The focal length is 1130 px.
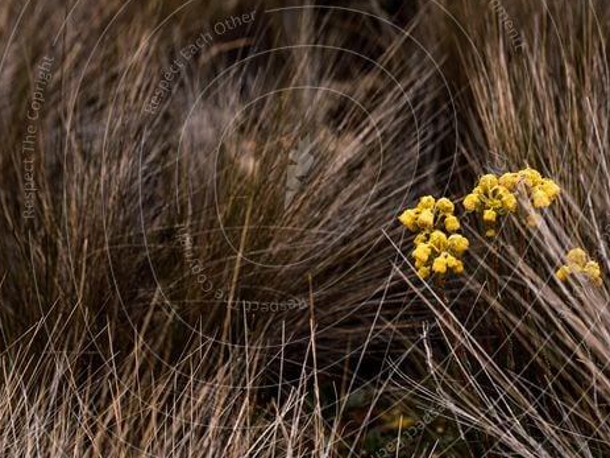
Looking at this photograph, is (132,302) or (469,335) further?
(132,302)

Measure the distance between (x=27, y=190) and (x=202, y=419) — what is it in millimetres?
816

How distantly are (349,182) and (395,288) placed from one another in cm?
30

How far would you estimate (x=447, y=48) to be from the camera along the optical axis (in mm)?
3287

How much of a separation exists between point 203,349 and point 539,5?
4.49 ft

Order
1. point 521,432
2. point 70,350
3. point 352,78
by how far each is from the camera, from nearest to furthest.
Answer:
point 521,432 < point 70,350 < point 352,78

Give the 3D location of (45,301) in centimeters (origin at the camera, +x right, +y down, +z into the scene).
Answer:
(-62, 17, 271)

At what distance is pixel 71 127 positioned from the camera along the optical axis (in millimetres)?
2937

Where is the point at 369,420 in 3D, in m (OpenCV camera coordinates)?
(0.15, 0.46, 2.70)

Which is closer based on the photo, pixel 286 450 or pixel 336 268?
pixel 286 450

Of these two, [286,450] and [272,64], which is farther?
[272,64]

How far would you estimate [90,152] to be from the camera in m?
2.91

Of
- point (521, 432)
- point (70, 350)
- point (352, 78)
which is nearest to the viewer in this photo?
point (521, 432)

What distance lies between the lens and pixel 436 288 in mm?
2640

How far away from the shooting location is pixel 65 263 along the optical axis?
2715mm

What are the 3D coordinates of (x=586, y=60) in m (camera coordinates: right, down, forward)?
(0.72, -0.43, 2.89)

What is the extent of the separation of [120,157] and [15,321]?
480 millimetres

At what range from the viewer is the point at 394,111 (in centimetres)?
309

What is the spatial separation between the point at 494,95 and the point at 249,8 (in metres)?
1.00

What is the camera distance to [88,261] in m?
2.73

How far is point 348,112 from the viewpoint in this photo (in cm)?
311

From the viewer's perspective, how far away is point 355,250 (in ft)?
9.28

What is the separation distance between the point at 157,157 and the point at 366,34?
85 cm
